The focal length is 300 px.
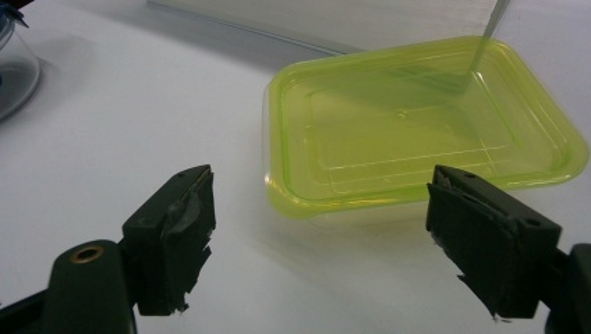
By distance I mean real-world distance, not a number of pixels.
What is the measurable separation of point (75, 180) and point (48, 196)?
0.076 feet

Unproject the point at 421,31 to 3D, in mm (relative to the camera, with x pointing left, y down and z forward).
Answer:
(-110, -118, 258)

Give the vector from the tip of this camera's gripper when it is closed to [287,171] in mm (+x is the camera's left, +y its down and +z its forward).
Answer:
(12, -6, 46)

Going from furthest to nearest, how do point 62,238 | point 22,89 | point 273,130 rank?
point 22,89, point 62,238, point 273,130

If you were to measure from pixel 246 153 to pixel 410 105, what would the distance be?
0.132m

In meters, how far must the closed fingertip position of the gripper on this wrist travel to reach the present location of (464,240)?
0.050

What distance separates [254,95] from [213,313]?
0.176m

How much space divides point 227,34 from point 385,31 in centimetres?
16.4

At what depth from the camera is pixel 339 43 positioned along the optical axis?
0.268m

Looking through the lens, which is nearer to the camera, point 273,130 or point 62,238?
point 273,130

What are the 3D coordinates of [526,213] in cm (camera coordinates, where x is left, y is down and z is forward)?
(-5.4, 1.1, 7.0)

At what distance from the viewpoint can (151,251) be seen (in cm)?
6.5

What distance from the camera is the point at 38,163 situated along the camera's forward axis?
259 mm

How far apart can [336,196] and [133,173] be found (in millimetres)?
175

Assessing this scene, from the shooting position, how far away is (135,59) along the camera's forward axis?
32.5 centimetres

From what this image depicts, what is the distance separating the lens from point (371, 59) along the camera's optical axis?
0.644ft

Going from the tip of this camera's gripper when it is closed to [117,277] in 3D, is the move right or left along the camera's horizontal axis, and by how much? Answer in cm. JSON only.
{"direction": "left", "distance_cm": 4.2}

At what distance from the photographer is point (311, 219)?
19.4cm

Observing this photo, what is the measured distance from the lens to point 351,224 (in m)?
0.188

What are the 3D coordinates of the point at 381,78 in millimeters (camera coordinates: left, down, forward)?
(-58, -60, 202)

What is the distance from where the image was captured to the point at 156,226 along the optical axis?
65 millimetres

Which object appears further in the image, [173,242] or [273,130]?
[273,130]

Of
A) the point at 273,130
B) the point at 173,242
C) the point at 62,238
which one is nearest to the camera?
the point at 173,242

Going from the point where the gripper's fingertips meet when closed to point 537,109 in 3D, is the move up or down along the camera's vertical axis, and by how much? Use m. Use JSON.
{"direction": "up", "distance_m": 0.039}

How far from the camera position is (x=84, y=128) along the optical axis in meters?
0.275

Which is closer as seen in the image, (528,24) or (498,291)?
(498,291)

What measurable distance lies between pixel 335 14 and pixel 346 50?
0.051 m
